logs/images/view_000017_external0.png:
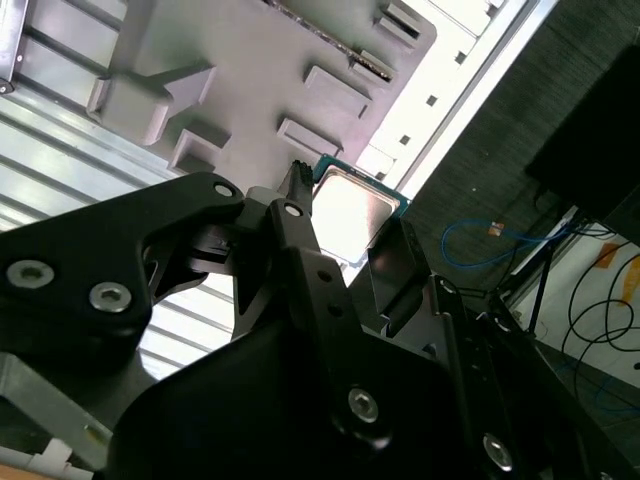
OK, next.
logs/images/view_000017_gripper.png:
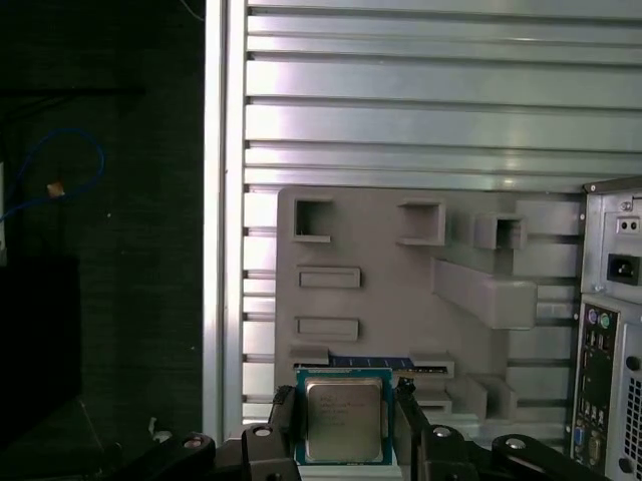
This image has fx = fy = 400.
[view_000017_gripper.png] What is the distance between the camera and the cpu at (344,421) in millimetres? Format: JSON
{"value_mm": 152}
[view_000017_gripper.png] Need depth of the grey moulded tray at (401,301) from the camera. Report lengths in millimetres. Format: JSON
{"value_mm": 367}
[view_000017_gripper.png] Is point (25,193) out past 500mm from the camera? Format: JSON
{"value": true}
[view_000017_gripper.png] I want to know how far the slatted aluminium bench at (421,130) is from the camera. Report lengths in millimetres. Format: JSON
{"value_mm": 365}
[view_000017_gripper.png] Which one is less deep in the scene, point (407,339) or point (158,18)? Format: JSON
{"value": "point (407,339)"}
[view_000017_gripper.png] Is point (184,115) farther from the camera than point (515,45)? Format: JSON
{"value": true}
